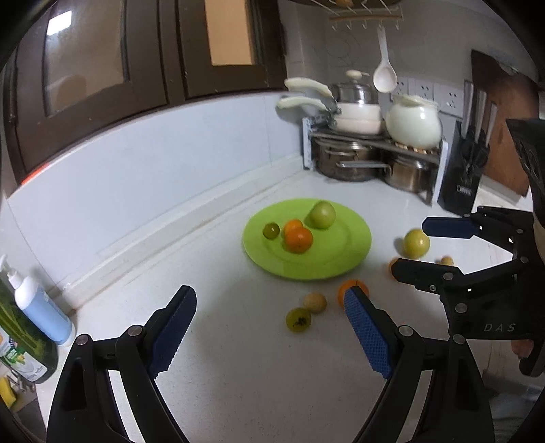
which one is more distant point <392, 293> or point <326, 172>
point <326, 172>
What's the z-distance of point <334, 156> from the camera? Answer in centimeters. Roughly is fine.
52 cm
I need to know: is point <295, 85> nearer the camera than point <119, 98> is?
no
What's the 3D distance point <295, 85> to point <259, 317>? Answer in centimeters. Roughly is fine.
50 cm
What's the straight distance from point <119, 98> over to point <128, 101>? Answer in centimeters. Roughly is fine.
2 cm
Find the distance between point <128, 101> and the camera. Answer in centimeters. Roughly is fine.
28 cm
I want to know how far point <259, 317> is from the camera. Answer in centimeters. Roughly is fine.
25 cm
